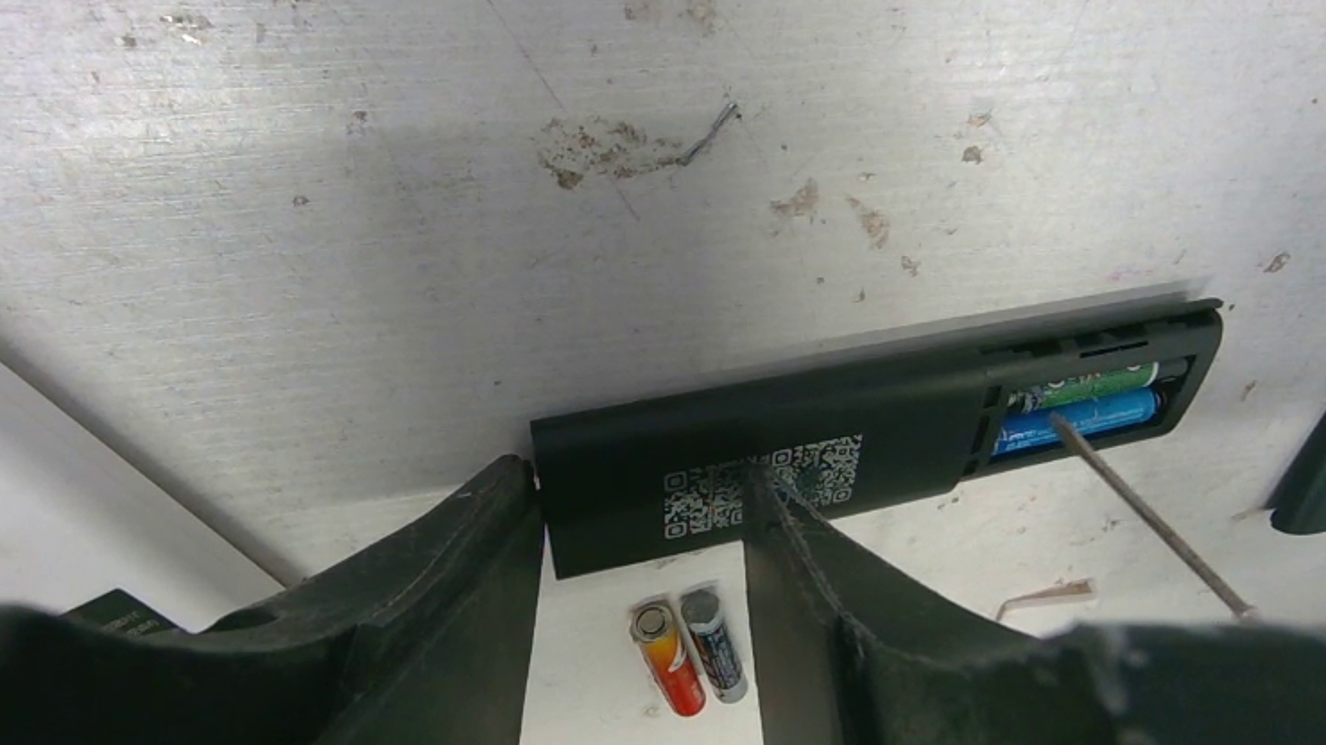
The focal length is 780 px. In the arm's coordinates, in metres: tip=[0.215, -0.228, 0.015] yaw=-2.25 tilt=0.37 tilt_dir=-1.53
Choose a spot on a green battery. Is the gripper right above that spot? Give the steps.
Green battery: at (1095, 385)
Going straight down, the gripper lands at: (639, 475)
Gap right in the picture ≈ 0.101 m
Gap up in the picture ≈ 0.003 m
Picture right, in the arm's axes = (cos(yaw), sin(yaw)) = (cos(-2.25), sin(-2.25)) = (-0.628, -0.778)
Picture up, in the arm's axes = (-sin(yaw), cos(yaw)) = (0.778, -0.628)
Move = gap right × picture right + gap up × picture up = 0.101 × (-0.628, -0.778) + 0.003 × (0.778, -0.628) = (-0.061, -0.080) m
Target = tip + move = (0.215, -0.228) + (-0.061, -0.080) = (0.154, -0.308) m
Distance to move = √((-0.061)² + (-0.080)²) = 0.101 m
Lined up (within 0.02 m)? 0.101 ≥ 0.02, so no
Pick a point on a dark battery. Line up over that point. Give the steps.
Dark battery: at (705, 620)
Going straight down, the gripper lands at: (639, 475)
Gap right in the picture ≈ 0.017 m
Gap up in the picture ≈ -0.056 m
Picture right, in the arm's axes = (cos(yaw), sin(yaw)) = (cos(-2.25), sin(-2.25)) = (-0.628, -0.778)
Picture up, in the arm's axes = (-sin(yaw), cos(yaw)) = (0.778, -0.628)
Move = gap right × picture right + gap up × picture up = 0.017 × (-0.628, -0.778) + (-0.056) × (0.778, -0.628) = (-0.054, 0.022) m
Target = tip + move = (0.215, -0.228) + (-0.054, 0.022) = (0.161, -0.206) m
Distance to move = √((-0.054)² + 0.022²) = 0.058 m
Lined up already (within 0.02 m)? 0.058 ≥ 0.02, so no
